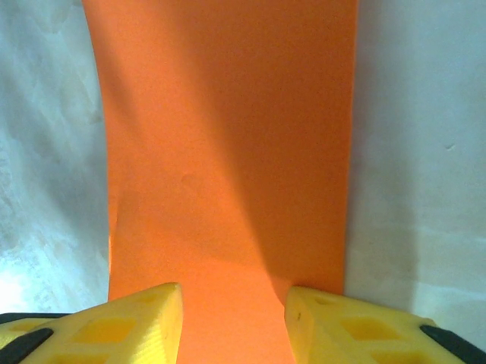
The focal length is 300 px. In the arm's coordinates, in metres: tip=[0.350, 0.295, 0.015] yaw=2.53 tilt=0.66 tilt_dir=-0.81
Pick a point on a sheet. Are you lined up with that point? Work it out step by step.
Sheet: pixel (228, 151)
Where the gripper would land if lowered straight down: (256, 287)
Error right in the image ≈ -0.010 m
Error up in the image ≈ 0.044 m
Image right, in the arm's axes = (cos(yaw), sin(yaw)) = (cos(2.53), sin(2.53)) = (-0.819, 0.574)
Image up, in the arm's axes = (-sin(yaw), cos(yaw)) = (-0.574, -0.819)
Move = error right × image right + error up × image up = -0.010 × (-0.819, 0.574) + 0.044 × (-0.574, -0.819) = (-0.017, -0.042) m
Target = tip + move = (0.350, 0.295) + (-0.017, -0.042) = (0.333, 0.253) m
Distance to move = √((-0.017)² + (-0.042)²) = 0.045 m
Lined up (within 0.02 m)? 0.045 ≥ 0.02, so no
